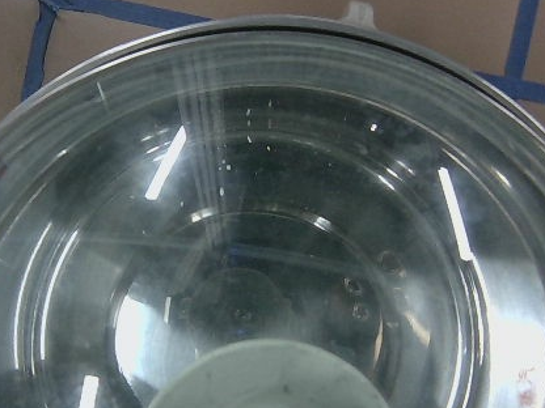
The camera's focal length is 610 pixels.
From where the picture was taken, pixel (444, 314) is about 22.7 centimeters away.
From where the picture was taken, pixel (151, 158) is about 20.5 centimeters away.
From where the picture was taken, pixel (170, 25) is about 31.5 centimeters away.
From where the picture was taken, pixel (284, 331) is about 23.1 centimeters away.
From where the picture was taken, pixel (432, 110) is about 19.4 centimeters away.
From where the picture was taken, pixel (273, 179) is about 22.2 centimeters away.
